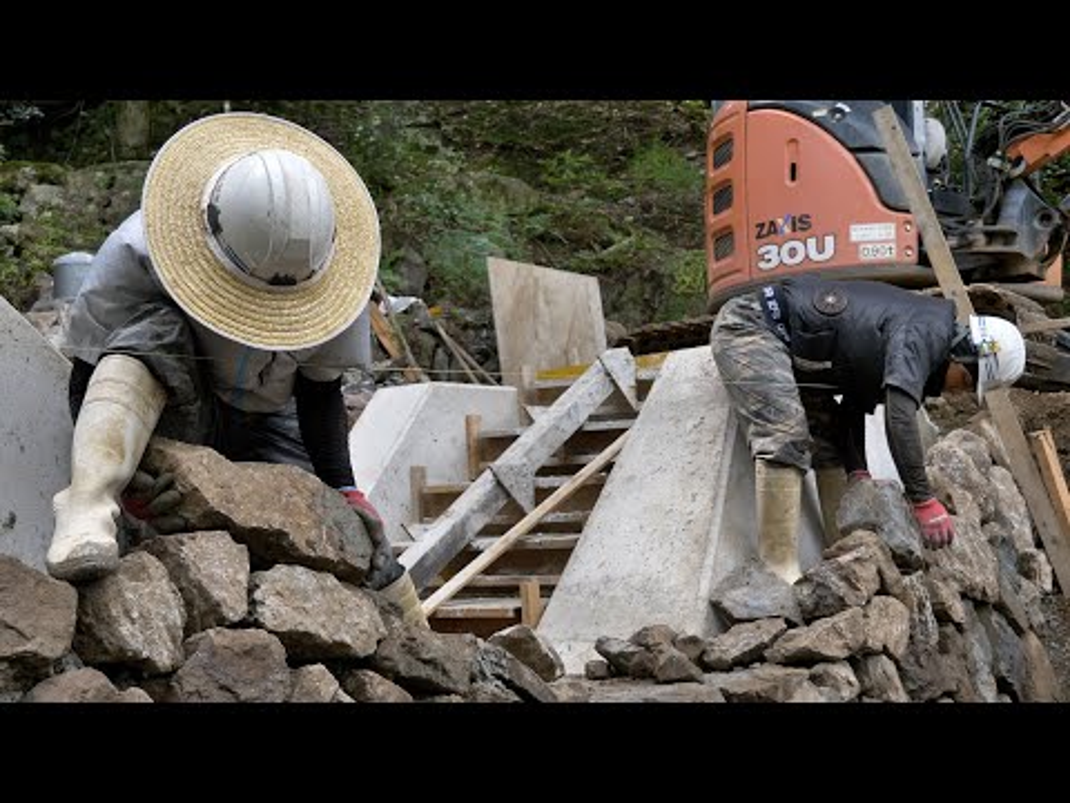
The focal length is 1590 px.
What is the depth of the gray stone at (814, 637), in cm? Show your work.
Edges: (766, 661), (864, 625)
Actual span ~ 31.6 cm
Span in pixels = sqrt((864 - 766)**2 + (661 - 625)**2) = 104 px
Depth = focal length * actual span / span in pixels = 1590 * 31.6 / 104 = 483.1 cm
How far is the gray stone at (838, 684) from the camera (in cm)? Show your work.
Edges: (811, 680), (859, 680)
Actual span ~ 14.3 cm
Span in pixels = 859 - 811 = 48 px
Depth = focal length * actual span / span in pixels = 1590 * 14.3 / 48 = 473.7 cm
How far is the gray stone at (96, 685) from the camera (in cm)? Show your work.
Edges: (22, 700), (153, 700)
Actual span ~ 22.3 cm
Span in pixels = 153 - 22 = 131 px
Depth = focal length * actual span / span in pixels = 1590 * 22.3 / 131 = 270.7 cm
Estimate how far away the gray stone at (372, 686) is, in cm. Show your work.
Edges: (343, 689), (406, 690)
Actual span ~ 13.0 cm
Span in pixels = sqrt((406 - 343)**2 + (690 - 689)**2) = 63 px
Depth = focal length * actual span / span in pixels = 1590 * 13.0 / 63 = 328.1 cm
